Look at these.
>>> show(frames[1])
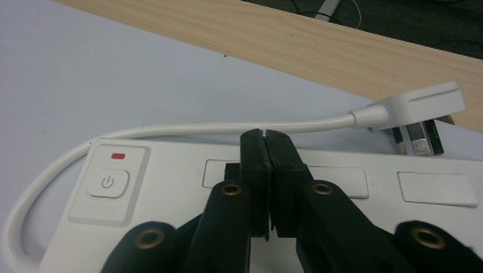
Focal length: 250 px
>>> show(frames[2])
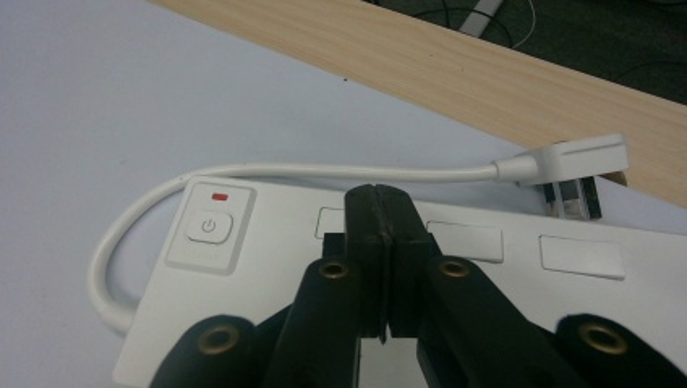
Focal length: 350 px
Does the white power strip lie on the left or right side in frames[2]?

right

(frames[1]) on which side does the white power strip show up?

left

